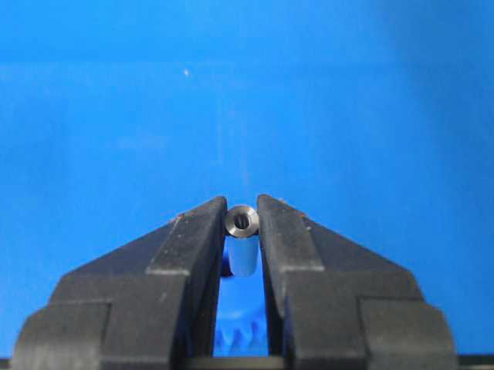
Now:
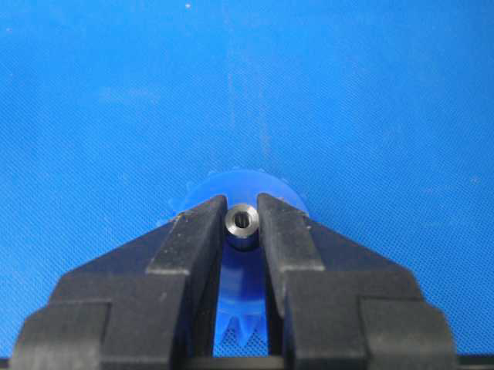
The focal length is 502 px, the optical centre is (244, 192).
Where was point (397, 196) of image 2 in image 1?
[352, 238]
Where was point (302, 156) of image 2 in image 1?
hidden
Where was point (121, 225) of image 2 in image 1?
hidden
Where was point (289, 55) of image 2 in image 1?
[271, 133]
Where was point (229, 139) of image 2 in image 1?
[226, 195]
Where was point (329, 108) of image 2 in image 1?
[301, 172]
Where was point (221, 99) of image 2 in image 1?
[219, 166]
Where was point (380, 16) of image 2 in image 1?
[340, 104]
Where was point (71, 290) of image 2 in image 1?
on the gripper
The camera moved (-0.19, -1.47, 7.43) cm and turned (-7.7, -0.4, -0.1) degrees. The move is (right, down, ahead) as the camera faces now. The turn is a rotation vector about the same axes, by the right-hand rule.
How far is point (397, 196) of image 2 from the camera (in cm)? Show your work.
Match in image 1: (352, 238)
Lens distortion: small
Without the rotation = (352, 238) rotated by (7.7, 0.4, 0.1) degrees = (355, 171)
Disparity in x = 355 − 397 = -42 px
Pixels from centre = 355 − 244 = 111 px
Depth = (focal length × move right − pixels from centre × move ahead) ÷ disparity = (502 × (-0.19) − 111 × 7.43) ÷ (-42) = (-95.38 − 824.73) ÷ (-42) = -920.11 ÷ (-42) = 21.9 cm
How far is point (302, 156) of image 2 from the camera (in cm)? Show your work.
Match in image 1: hidden, so can't triangulate
Depth by eye ≈ 23.3 cm
